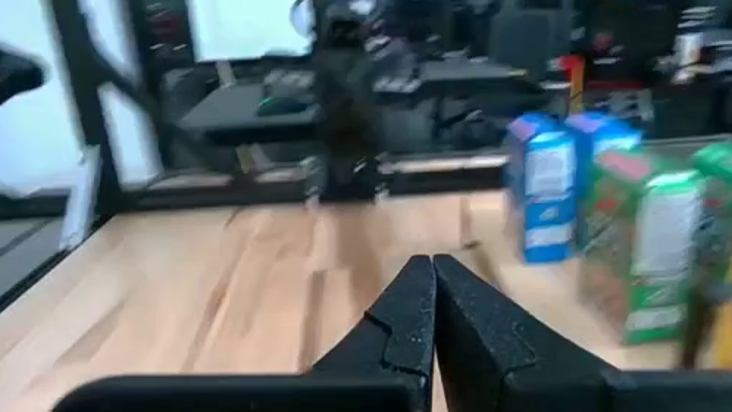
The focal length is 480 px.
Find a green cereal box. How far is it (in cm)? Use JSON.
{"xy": [644, 197], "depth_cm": 29.9}
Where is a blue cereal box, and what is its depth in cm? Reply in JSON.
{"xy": [603, 133], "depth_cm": 43.4}
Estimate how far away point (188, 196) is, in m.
0.75
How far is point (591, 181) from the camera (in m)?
0.36
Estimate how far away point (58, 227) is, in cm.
68.9
